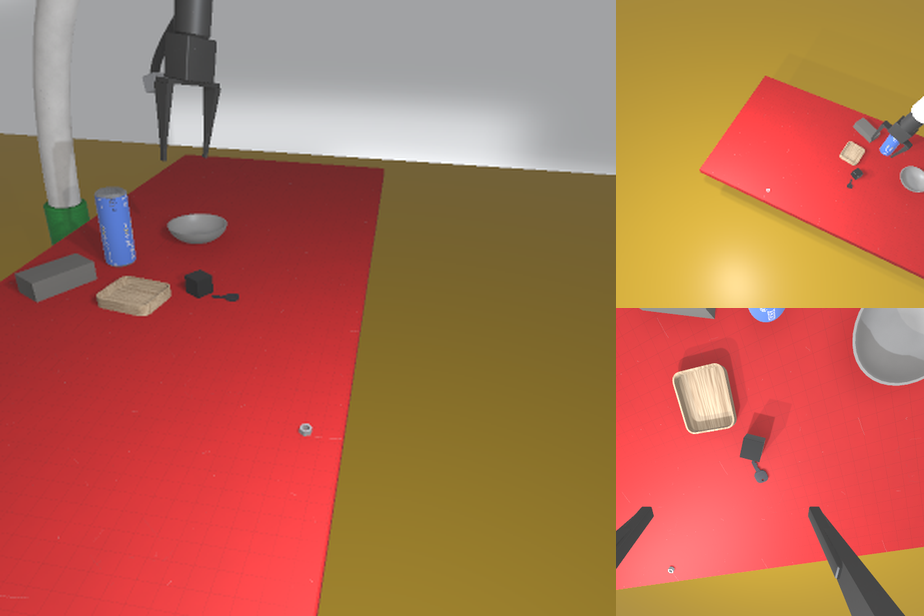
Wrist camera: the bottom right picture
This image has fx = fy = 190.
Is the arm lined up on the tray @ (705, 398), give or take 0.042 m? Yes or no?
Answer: No.
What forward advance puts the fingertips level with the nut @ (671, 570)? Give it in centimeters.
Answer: 22.3
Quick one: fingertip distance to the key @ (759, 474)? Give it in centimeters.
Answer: 22.4
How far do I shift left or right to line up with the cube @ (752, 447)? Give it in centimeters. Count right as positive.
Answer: 1.5
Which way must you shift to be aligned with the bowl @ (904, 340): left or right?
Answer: right
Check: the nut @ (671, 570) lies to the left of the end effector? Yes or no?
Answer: Yes.
